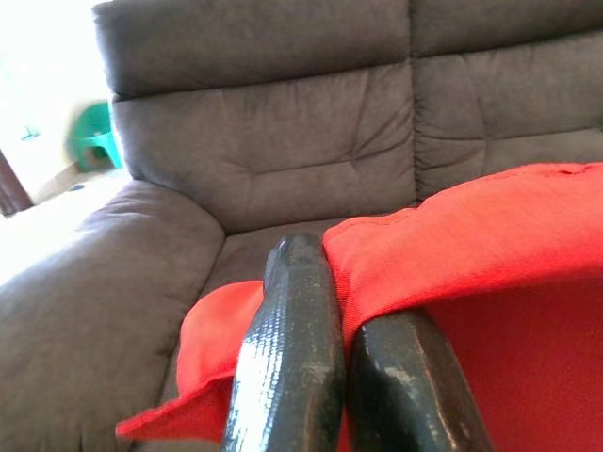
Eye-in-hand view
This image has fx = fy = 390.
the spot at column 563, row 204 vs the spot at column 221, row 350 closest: The spot at column 563, row 204
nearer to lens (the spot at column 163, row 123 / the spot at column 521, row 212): The spot at column 521, row 212
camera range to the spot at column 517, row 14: 30.7 inches
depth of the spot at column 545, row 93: 31.9 inches
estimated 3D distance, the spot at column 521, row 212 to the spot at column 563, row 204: 0.3 inches
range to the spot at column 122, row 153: 34.5 inches
